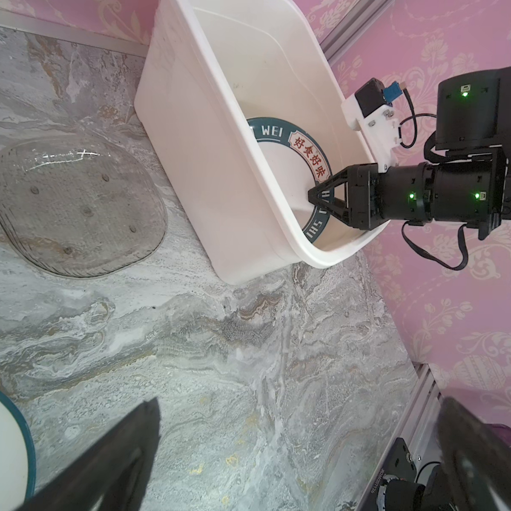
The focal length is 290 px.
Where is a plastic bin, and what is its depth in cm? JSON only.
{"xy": [235, 59], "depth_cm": 43.1}
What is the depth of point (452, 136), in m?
0.27
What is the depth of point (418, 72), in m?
0.57
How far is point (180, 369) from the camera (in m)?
0.32
